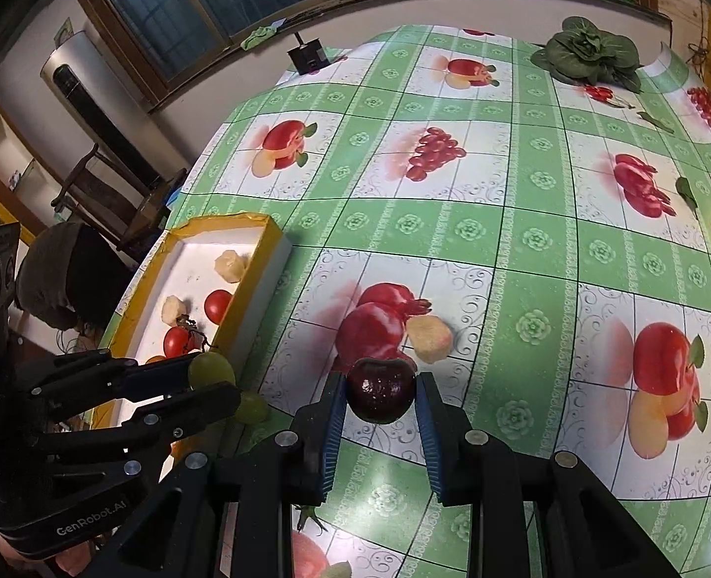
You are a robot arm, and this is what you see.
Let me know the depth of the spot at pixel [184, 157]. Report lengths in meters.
1.715
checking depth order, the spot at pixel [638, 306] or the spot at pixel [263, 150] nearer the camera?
spot at pixel [638, 306]
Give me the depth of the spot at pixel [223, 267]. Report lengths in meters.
0.266
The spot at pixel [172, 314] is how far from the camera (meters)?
0.269
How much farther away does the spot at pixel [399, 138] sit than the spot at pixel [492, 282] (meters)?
0.116
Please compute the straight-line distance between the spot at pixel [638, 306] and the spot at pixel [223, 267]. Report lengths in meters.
0.338
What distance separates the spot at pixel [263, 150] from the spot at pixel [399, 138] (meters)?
0.169
